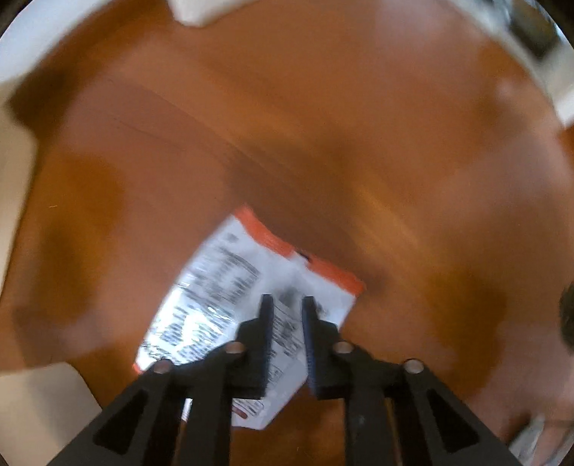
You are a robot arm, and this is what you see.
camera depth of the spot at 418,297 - 16.7 cm
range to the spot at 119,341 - 15.2 cm
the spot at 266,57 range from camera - 21.7 cm
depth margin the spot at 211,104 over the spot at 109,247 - 3.1 cm
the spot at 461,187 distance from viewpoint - 19.0 cm
